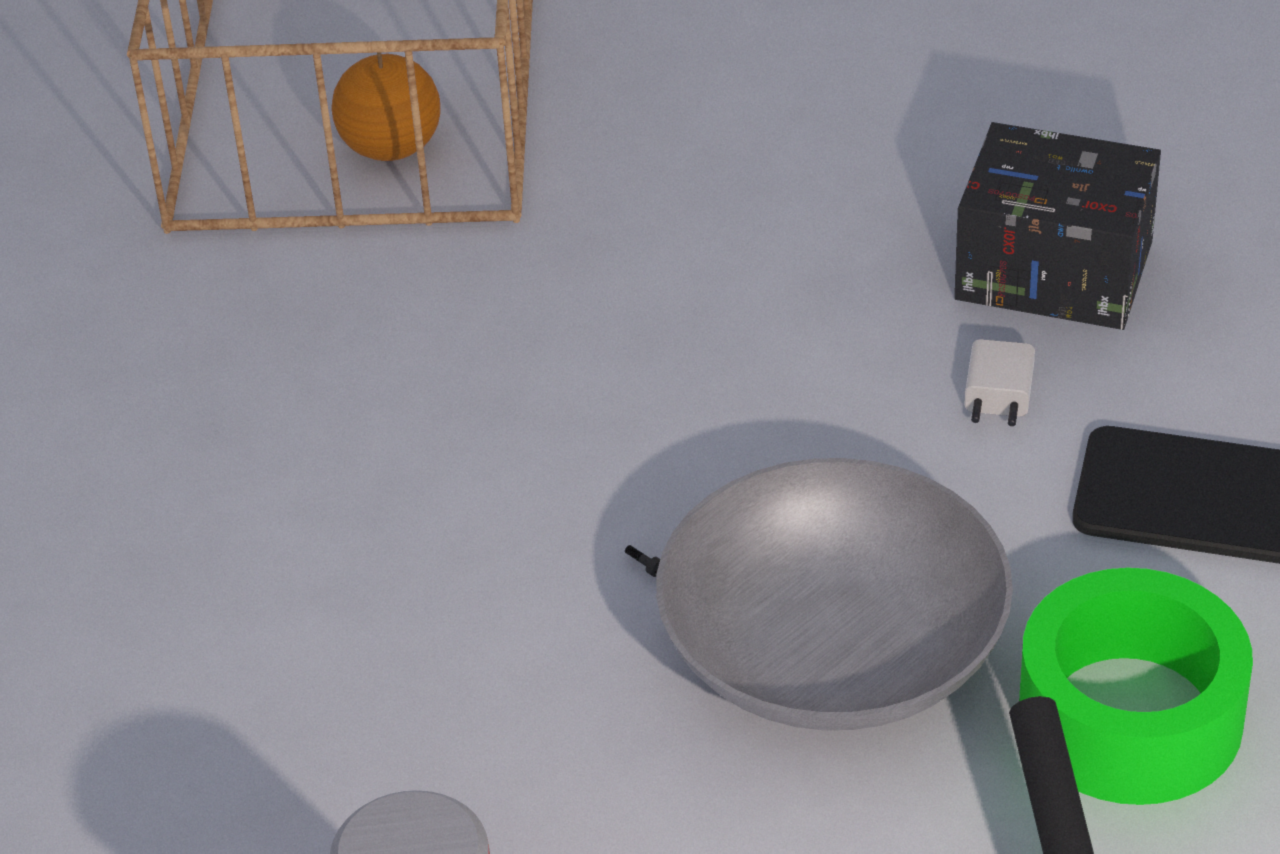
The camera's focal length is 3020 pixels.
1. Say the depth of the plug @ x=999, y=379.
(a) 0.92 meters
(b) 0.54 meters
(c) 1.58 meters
(c)
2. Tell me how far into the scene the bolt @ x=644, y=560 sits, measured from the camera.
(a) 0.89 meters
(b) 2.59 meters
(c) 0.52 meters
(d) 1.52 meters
(d)
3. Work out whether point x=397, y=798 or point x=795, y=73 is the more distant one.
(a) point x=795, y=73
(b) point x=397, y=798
(a)
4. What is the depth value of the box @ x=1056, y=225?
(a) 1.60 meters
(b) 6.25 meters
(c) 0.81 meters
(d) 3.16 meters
(a)
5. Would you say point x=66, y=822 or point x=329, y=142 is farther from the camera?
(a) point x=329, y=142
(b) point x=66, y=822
(a)
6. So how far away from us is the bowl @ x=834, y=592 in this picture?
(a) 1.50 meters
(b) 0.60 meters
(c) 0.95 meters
(a)
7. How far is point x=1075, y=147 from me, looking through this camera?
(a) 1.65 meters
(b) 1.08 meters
(a)
